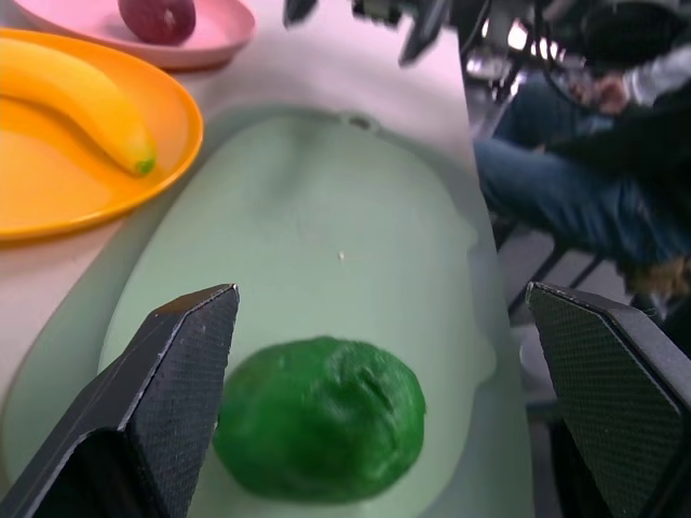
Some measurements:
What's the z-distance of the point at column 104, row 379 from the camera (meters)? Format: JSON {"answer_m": 0.063}
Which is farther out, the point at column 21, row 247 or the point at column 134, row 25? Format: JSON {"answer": "point at column 134, row 25"}
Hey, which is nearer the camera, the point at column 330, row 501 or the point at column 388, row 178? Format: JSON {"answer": "point at column 330, row 501"}
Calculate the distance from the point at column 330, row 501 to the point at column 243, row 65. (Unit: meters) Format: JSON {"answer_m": 0.368}
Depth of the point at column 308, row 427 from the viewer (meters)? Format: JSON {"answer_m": 0.121}
